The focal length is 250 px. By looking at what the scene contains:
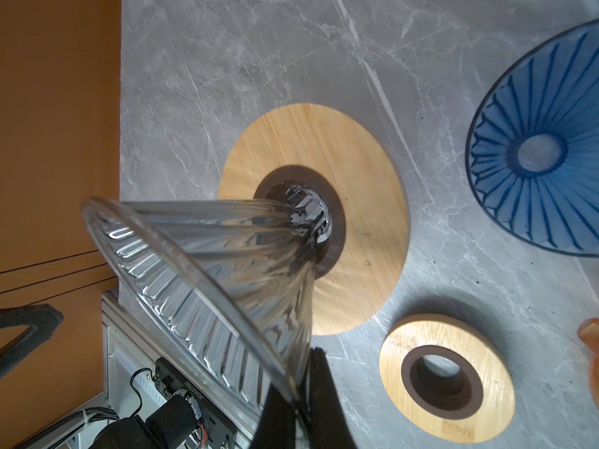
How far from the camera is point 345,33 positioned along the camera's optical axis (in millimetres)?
224

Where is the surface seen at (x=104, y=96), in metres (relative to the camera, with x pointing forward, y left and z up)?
(0.451, 0.342, 0.212)

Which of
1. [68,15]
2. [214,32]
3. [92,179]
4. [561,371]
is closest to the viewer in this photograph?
[561,371]

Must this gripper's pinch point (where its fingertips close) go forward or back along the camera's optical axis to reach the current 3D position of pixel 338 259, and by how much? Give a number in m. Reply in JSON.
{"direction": "forward", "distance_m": 0.034}

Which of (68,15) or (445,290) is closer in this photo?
(445,290)

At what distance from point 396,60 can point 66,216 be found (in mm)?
585

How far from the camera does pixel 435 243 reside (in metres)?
0.215

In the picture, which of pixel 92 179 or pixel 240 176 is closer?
pixel 240 176

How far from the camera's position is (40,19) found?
36.3cm

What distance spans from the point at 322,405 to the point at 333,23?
272 mm

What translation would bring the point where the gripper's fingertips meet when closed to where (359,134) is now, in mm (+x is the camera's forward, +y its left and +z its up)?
(18, -25, 86)

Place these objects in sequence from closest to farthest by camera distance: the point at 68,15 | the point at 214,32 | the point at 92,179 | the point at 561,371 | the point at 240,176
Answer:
1. the point at 240,176
2. the point at 561,371
3. the point at 214,32
4. the point at 68,15
5. the point at 92,179

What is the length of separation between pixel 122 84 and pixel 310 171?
0.448 metres

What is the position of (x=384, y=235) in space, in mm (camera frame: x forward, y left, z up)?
(115, -39, -4)

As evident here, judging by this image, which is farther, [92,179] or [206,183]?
[92,179]

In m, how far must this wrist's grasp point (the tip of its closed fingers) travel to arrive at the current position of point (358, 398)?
0.238

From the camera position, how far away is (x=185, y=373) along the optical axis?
460 millimetres

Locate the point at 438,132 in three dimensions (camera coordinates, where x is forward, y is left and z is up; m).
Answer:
(0.200, -0.114, 0.070)

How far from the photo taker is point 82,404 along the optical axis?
2.089 ft

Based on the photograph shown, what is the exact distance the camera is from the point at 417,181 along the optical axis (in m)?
0.214

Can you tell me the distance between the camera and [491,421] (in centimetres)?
19.2

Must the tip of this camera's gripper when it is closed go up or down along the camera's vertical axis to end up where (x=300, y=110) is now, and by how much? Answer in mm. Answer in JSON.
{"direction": "up", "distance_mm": 102}

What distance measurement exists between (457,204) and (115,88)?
56.6 centimetres

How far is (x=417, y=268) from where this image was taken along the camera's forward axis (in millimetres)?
227

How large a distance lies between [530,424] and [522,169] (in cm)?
19.4

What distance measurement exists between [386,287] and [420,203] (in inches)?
4.90

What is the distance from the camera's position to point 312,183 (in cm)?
13.0
